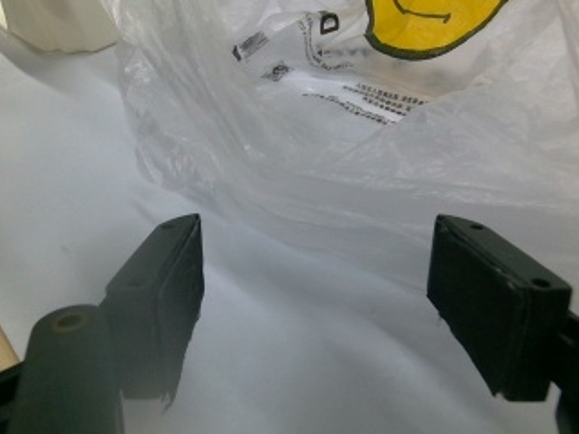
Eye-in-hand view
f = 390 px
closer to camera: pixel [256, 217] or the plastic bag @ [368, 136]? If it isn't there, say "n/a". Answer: pixel [256, 217]
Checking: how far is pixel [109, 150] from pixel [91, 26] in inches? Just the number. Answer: 5.1
